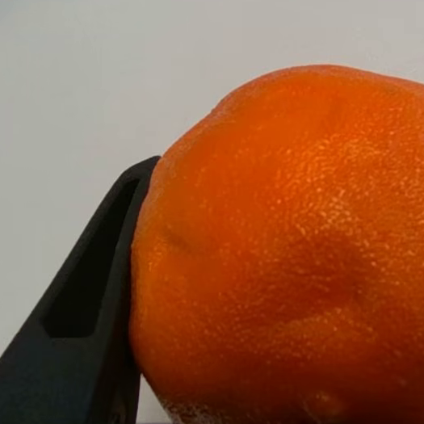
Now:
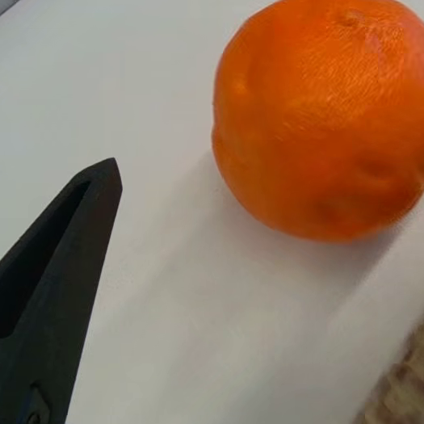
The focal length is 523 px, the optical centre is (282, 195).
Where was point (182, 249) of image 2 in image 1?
hidden
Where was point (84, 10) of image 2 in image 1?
out of view
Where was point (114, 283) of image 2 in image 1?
hidden
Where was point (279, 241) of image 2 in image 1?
hidden
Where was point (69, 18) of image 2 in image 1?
out of view
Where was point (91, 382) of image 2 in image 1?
out of view
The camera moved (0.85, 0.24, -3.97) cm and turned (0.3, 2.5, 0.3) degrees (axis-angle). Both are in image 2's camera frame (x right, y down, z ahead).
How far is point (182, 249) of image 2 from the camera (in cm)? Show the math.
In image 1: hidden, so can't triangulate
Depth ≈ 19.3 cm
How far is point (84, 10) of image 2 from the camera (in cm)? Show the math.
In image 1: out of view, so can't triangulate
Depth ≈ 22.8 cm
